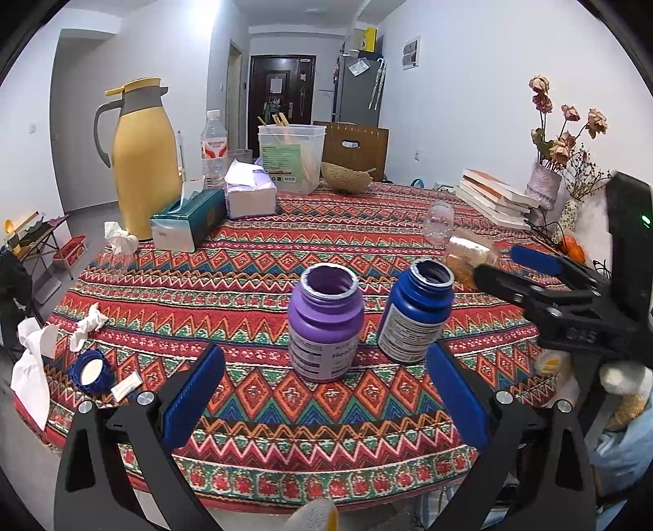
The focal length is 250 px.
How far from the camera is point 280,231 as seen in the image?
445 mm

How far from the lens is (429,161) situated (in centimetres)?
169.9

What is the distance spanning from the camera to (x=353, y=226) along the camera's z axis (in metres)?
0.487

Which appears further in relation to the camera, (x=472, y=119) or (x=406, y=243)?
(x=472, y=119)

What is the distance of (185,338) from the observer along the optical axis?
0.783 ft

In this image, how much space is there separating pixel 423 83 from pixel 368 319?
2204 millimetres

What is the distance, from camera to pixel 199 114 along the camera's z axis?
2.000 meters

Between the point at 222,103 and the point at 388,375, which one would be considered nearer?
the point at 388,375

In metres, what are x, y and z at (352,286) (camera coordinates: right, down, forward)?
(0.021, 0.009, 0.190)

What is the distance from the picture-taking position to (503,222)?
2.008ft

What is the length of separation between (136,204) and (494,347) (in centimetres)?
60.6

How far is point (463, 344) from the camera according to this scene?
262 mm

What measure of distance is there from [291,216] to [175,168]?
0.262 meters

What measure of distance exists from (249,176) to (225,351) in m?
0.380

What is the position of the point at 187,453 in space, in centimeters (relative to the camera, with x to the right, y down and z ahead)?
(-11.1, 14.6, 14.4)

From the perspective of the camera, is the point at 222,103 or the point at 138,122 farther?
the point at 222,103

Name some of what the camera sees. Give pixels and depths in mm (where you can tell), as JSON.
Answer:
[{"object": "water bottle", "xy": [213, 149]}, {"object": "blue bottle", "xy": [414, 315], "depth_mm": 202}, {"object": "blue cap", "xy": [92, 370]}, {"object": "plastic tub", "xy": [292, 157], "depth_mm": 549}, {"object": "clear bottle", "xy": [461, 249]}, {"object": "patterned tablecloth", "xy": [261, 294], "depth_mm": 309}]

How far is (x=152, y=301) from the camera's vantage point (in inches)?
10.83
